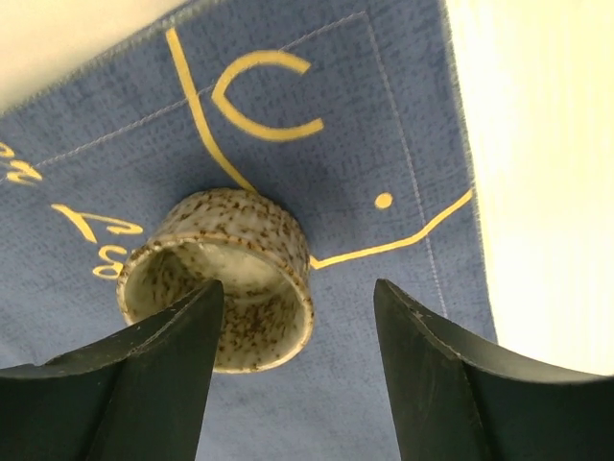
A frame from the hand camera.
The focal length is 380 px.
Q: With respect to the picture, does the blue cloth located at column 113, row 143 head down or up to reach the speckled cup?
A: down
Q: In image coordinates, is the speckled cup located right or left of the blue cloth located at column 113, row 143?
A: right
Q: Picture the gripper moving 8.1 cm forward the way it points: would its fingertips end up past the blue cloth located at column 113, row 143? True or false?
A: true
